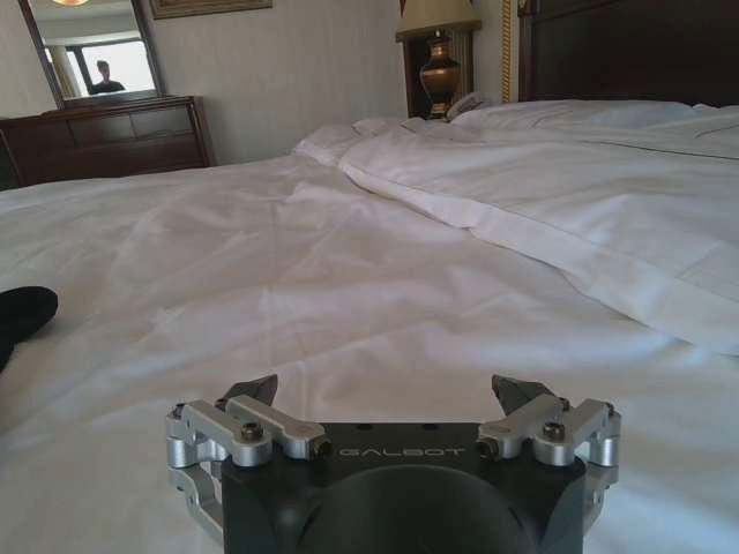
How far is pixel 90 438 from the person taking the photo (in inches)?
12.97

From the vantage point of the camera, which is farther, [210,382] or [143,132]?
[143,132]

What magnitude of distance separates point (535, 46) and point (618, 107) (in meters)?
0.791

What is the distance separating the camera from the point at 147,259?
27.37 inches

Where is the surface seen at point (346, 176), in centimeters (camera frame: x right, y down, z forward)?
(-4.0, -25.0, 107.8)

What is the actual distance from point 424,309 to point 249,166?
4.070ft

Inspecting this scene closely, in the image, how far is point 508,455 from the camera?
0.125 m

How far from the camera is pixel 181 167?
2969mm

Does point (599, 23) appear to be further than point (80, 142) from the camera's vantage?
No

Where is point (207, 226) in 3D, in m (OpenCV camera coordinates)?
(-0.281, -0.097, 0.808)

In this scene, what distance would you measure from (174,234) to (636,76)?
1.442 m

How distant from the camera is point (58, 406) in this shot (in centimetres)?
36.7

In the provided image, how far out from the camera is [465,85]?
2475 mm

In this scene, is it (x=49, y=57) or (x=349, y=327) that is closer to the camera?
(x=349, y=327)

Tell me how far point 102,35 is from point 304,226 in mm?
3197

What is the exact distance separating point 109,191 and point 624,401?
133.7cm

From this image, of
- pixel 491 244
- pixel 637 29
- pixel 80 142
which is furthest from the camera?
pixel 80 142

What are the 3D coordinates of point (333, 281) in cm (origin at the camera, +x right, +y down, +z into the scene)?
(-3.2, 0.0, 46.8)

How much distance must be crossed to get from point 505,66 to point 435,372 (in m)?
2.192

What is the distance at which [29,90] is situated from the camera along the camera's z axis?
3023 mm

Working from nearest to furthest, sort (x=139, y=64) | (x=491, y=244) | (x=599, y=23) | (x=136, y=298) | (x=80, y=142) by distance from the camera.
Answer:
(x=491, y=244)
(x=136, y=298)
(x=599, y=23)
(x=80, y=142)
(x=139, y=64)

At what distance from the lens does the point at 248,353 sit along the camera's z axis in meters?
0.392

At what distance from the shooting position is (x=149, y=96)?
3.174 m
